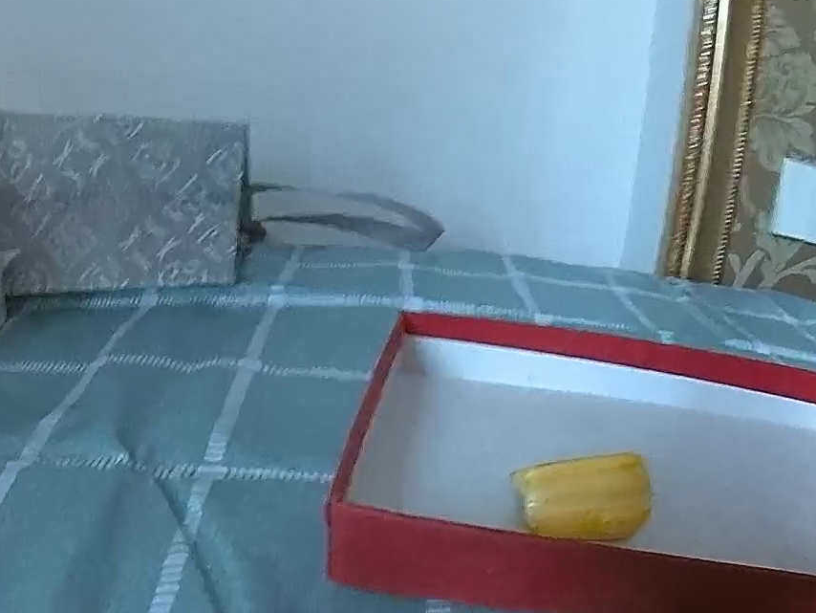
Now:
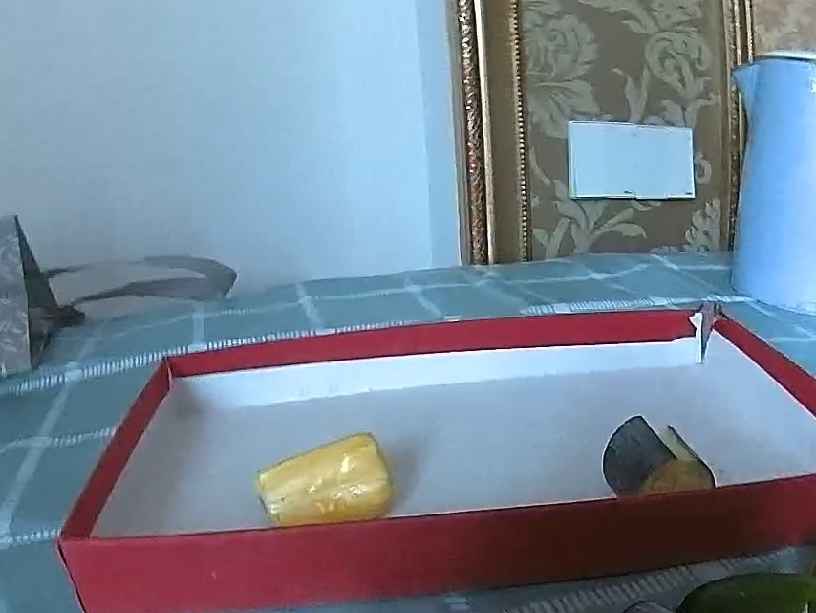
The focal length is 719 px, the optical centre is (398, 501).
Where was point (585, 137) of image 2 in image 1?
[796, 176]
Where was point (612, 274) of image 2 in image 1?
[802, 321]
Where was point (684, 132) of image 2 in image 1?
out of view
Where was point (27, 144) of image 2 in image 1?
[240, 50]
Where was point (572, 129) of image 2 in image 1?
[786, 166]
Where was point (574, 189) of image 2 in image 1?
[775, 225]
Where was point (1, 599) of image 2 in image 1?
[224, 538]
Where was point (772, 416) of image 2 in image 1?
out of view
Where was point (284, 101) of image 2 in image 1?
[510, 67]
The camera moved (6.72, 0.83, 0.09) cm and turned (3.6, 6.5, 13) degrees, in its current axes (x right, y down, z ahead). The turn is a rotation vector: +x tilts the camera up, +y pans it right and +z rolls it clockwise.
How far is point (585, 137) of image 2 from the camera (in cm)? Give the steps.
Same point in image 1: (796, 176)
Lens distortion: too large to triangulate
Estimated depth: about 70.7 cm
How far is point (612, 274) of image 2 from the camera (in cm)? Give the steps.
Same point in image 1: (802, 321)
Lens distortion: too large to triangulate
Estimated depth: about 61.8 cm
